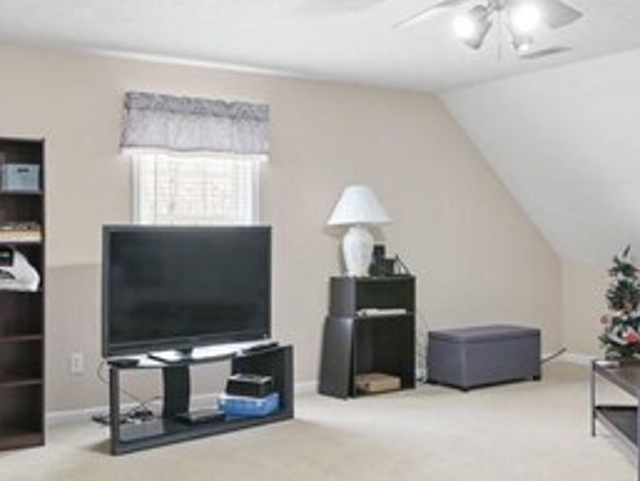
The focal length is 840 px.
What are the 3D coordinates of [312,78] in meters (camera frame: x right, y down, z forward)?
(-0.06, -1.22, 6.32)

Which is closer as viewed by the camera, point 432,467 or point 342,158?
point 432,467

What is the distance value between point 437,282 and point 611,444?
8.11 feet

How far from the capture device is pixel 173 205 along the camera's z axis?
18.9ft

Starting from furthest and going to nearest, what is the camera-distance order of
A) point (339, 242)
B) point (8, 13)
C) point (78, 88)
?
point (339, 242)
point (78, 88)
point (8, 13)

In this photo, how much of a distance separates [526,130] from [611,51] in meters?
1.44

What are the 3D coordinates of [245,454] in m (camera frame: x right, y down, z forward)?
(-0.42, 1.18, 4.63)

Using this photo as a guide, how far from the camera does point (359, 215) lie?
20.5ft

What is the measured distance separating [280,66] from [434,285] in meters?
2.39

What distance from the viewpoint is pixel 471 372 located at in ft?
21.2

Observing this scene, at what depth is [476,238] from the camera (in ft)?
24.3

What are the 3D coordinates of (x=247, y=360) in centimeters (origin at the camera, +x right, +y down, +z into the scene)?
(-49, 81, 567)

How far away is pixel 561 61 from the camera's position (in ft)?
19.0

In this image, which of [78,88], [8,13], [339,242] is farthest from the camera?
[339,242]

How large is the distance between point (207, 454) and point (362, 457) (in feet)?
2.80

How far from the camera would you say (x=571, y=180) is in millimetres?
7002

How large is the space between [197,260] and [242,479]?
157 cm

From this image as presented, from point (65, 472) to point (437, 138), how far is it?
4.24 metres

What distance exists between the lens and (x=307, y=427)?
5263mm

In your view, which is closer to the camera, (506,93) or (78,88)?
(78,88)

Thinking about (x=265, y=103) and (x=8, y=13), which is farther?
(x=265, y=103)

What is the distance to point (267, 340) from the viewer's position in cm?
562

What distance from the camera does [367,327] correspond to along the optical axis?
21.4 ft
